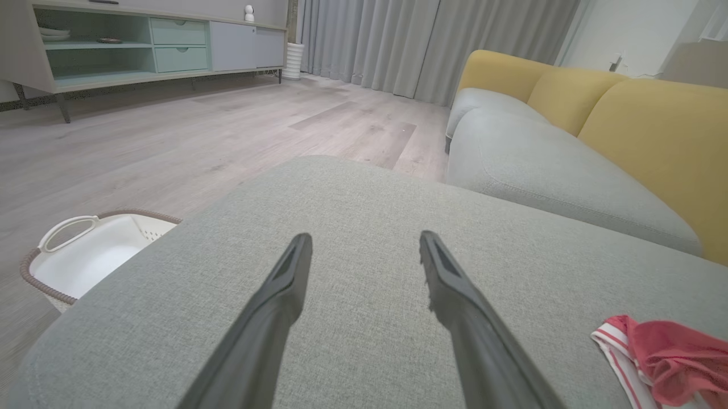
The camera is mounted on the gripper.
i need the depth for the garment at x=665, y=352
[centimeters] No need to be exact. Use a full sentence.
The garment at x=665, y=352 sits 18 cm from the camera.
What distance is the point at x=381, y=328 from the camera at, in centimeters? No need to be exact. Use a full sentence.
The distance from the camera to the point at x=381, y=328 is 22 cm.
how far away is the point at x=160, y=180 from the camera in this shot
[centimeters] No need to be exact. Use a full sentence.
From the lens, the point at x=160, y=180 is about 99 cm away.
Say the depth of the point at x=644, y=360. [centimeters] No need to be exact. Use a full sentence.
Along the camera's viewing axis, the point at x=644, y=360 is 19 cm out.
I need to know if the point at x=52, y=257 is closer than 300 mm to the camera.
No
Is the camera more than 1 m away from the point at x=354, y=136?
Yes
